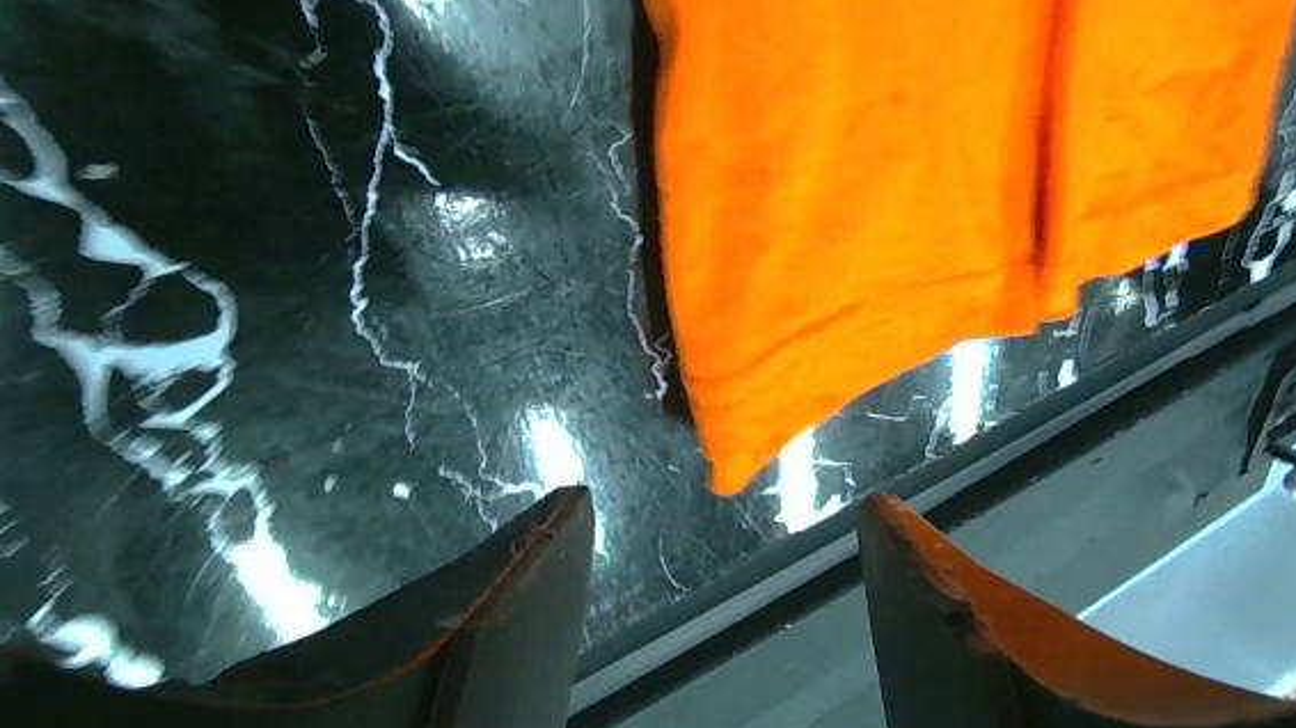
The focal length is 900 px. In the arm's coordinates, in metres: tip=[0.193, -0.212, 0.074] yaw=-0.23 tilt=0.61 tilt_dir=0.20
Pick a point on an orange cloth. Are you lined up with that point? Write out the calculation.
Orange cloth: at (969, 65)
Going straight down, the gripper lands at: (571, 334)
Gap right in the image ≈ 0.095 m
Gap up in the image ≈ 0.047 m
Image right, in the arm's axes = (cos(yaw), sin(yaw)) = (cos(-0.23), sin(-0.23)) = (0.974, -0.228)
Image up, in the arm's axes = (-sin(yaw), cos(yaw)) = (0.228, 0.974)
Move = gap right · image right + gap up · image up = 0.095 · (0.974, -0.228) + 0.047 · (0.228, 0.974) = (0.103, 0.024) m
Goal = tip + move = (0.193, -0.212) + (0.103, 0.024) = (0.296, -0.188) m
Distance to move = √(0.103² + 0.024²) = 0.106 m
Lined up (within 0.02 m)? 0.106 ≥ 0.02, so no
